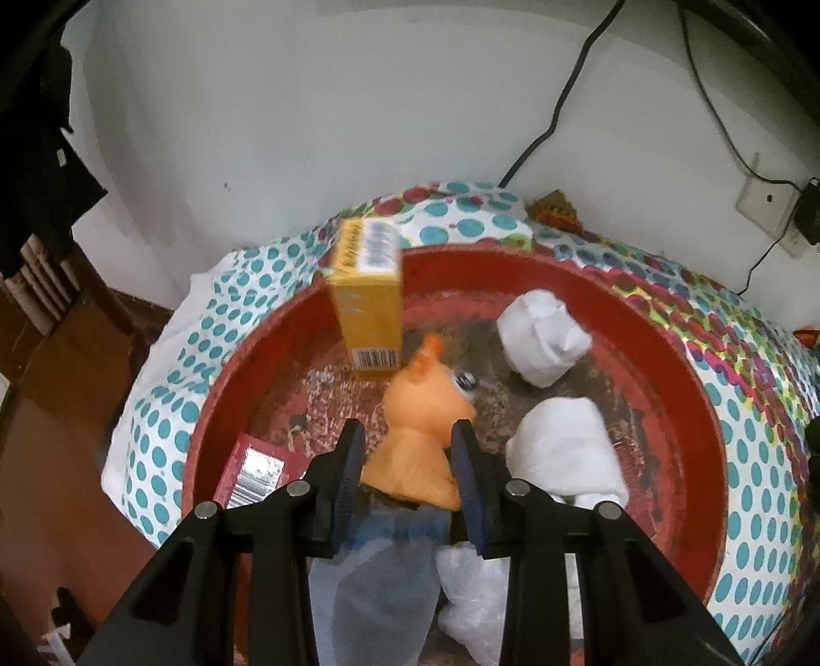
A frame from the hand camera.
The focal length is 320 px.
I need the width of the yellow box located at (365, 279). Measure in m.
roughly 0.031 m
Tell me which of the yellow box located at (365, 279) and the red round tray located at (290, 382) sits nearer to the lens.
the yellow box
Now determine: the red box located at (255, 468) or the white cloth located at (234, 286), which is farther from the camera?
the white cloth
